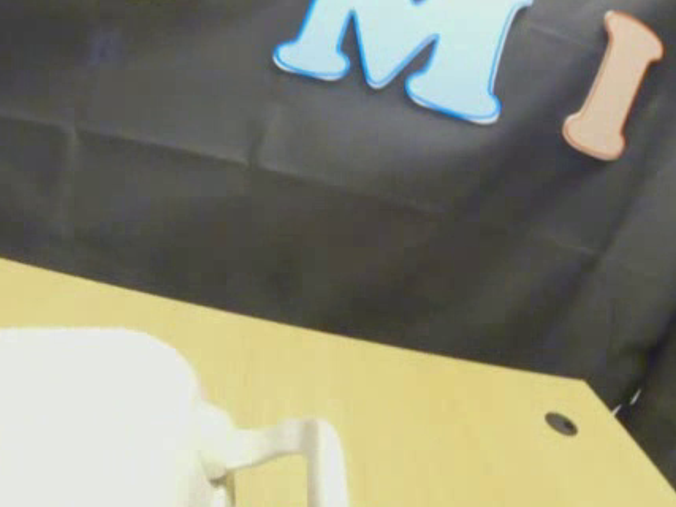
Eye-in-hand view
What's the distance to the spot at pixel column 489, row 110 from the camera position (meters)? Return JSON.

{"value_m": 0.915}

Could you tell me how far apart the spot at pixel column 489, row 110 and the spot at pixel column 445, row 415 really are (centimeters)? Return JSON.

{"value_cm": 64.6}

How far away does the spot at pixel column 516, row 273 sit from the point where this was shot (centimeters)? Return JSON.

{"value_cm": 102.7}

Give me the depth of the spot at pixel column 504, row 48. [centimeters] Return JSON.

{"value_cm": 87.6}

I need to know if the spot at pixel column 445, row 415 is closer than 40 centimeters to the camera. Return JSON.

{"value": false}

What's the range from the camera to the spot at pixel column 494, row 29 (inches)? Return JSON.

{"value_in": 33.9}

